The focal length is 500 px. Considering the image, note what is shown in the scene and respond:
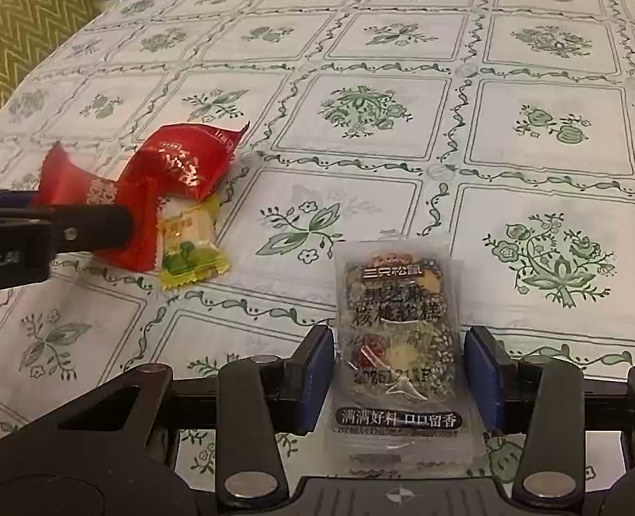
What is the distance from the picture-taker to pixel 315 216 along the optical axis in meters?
0.226

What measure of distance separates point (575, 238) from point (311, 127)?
0.150 meters

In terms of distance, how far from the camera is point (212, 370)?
0.186m

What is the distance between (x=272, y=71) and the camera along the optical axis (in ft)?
1.040

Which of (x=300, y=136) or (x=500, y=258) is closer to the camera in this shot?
(x=500, y=258)

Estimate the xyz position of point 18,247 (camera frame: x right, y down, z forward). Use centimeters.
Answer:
(-8.8, -0.1, 13.1)

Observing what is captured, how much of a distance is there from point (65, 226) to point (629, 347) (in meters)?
0.202

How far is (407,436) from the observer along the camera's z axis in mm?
125

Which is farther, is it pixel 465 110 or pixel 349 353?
pixel 465 110

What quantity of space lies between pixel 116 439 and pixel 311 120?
9.06 inches

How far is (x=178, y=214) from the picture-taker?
0.232 meters

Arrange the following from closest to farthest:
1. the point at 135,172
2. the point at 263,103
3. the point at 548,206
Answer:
1. the point at 548,206
2. the point at 135,172
3. the point at 263,103

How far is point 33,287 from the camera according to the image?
236mm

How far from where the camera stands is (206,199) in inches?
9.20

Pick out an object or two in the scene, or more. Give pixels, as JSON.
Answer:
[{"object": "clear cake packet", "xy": [398, 345]}]

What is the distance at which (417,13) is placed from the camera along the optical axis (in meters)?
0.335

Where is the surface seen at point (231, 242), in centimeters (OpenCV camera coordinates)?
(-3.9, -0.7, 22.6)

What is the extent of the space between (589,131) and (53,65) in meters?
0.459
